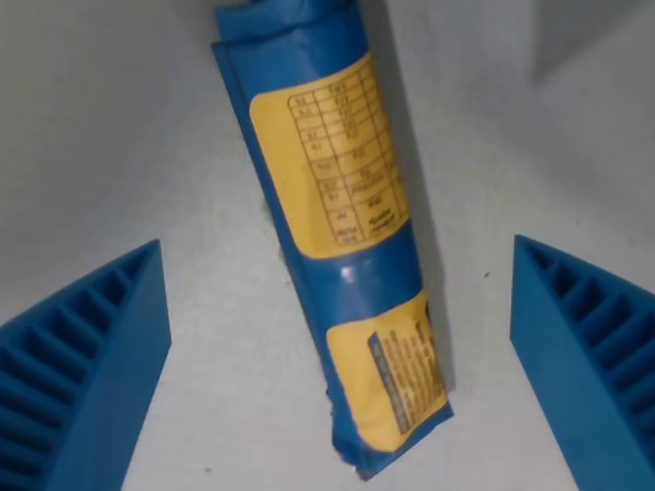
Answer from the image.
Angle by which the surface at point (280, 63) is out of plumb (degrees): 69
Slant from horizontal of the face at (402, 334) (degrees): 16
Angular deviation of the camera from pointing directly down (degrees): 25
